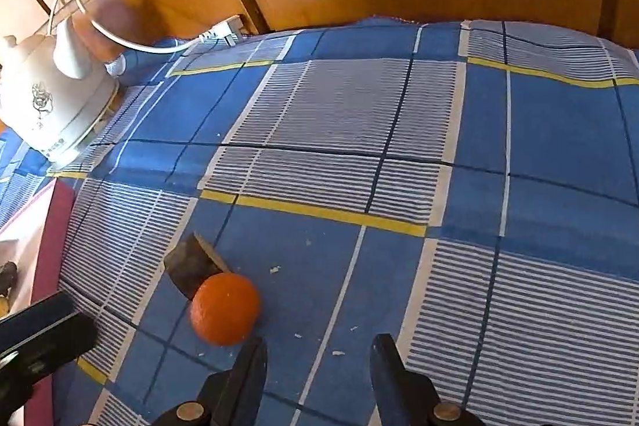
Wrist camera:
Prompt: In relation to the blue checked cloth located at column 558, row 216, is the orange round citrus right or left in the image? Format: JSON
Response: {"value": "left"}

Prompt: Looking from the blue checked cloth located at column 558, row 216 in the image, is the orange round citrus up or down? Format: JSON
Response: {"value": "down"}

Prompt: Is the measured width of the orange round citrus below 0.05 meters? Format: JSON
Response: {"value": true}

